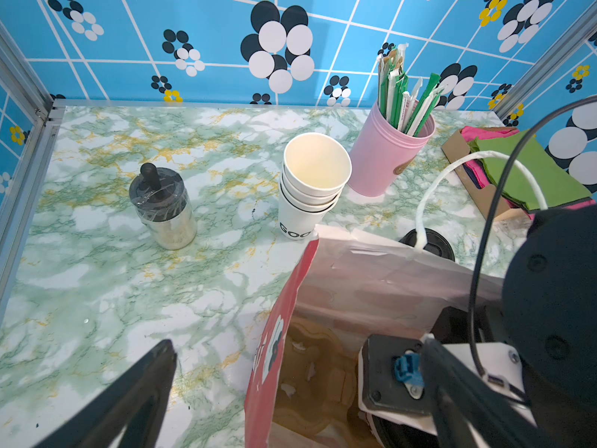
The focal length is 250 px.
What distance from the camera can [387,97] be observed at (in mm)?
363

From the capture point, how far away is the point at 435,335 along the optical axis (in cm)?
20.1

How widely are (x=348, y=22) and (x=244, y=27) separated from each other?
210mm

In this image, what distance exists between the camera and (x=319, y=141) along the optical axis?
336 mm

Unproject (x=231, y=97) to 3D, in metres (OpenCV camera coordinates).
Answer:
(-0.156, -0.278, 0.565)

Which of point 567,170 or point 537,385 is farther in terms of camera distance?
point 567,170

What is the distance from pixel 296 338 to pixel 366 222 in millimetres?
241

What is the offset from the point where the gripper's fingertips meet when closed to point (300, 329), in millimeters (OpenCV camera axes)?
(5, 84, 244)

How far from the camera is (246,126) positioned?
529mm

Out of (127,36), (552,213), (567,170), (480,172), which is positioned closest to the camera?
(552,213)

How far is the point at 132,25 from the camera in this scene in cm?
41.2

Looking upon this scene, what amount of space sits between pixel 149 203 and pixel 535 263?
335 mm

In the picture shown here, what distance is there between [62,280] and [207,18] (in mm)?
453

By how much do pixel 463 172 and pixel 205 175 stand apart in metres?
0.569

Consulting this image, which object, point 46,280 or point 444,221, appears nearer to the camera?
point 46,280

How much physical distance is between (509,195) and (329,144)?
436mm

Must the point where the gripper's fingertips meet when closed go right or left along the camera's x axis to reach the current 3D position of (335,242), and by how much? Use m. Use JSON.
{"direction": "right", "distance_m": 0.026}

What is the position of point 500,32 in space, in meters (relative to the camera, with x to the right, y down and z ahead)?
(0.486, -0.431, 0.577)

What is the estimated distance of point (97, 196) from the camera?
15.69 inches

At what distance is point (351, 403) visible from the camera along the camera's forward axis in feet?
1.039

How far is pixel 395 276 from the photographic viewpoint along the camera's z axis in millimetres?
189

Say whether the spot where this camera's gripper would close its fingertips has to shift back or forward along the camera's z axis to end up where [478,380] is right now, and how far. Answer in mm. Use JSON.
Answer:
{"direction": "back", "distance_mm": 21}

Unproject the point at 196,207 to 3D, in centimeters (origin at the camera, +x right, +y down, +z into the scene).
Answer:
(-17.4, -2.9, 42.6)

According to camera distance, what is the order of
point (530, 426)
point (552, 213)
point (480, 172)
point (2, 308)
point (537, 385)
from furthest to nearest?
point (480, 172)
point (2, 308)
point (537, 385)
point (552, 213)
point (530, 426)

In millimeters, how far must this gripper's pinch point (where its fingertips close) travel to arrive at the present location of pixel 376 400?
63

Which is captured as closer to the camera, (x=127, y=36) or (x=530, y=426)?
(x=530, y=426)

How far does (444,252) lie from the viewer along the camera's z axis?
1.383 feet
